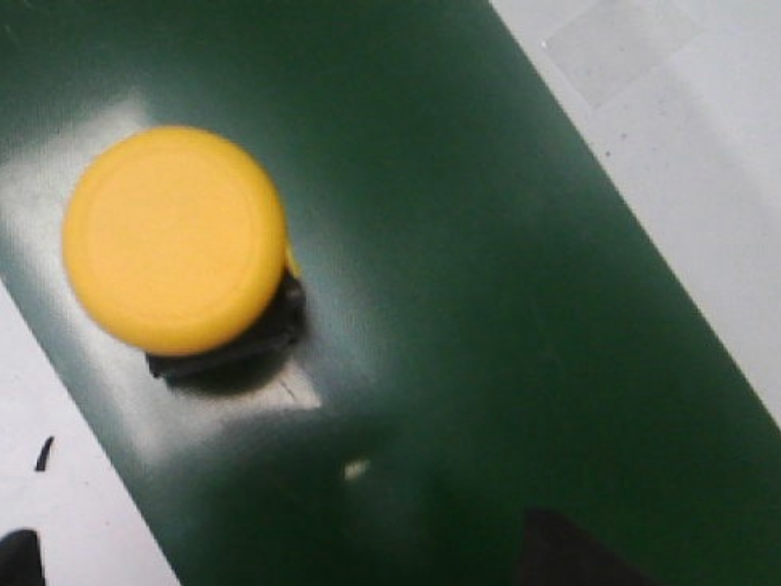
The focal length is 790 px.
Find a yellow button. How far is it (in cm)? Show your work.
Pixel: (175, 240)
Opposite edges: (95, 161), (254, 320)
Span in pixels = √((254 − 95)² + (320 − 161)²) = 225 px
True span ≈ 3.7 cm
Distance = focal length × true span ÷ span in pixels = 790 × 3.7 ÷ 225 = 13.0 cm
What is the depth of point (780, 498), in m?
0.192
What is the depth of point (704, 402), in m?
0.196
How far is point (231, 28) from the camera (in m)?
0.211
